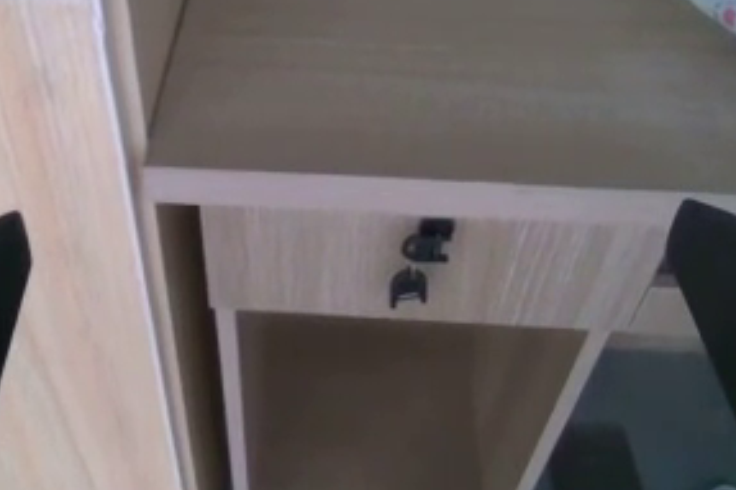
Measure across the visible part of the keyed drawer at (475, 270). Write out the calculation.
Physical span ≈ 29.2 cm
Opposite edges: (206, 258), (647, 279)
Span in the image = √((647 - 206)² + (279 - 258)²) = 441 px
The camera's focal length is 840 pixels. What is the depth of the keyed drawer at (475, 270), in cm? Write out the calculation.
Depth = focal length · physical span / span in the image = 840 · 29.2 / 441 = 55.6 cm
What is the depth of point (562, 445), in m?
1.147
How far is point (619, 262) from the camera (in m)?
0.539
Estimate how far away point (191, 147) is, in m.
0.496
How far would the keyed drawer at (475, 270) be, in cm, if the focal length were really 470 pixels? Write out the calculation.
Depth = focal length · physical span / span in the image = 470 · 29.2 / 441 = 31.1 cm
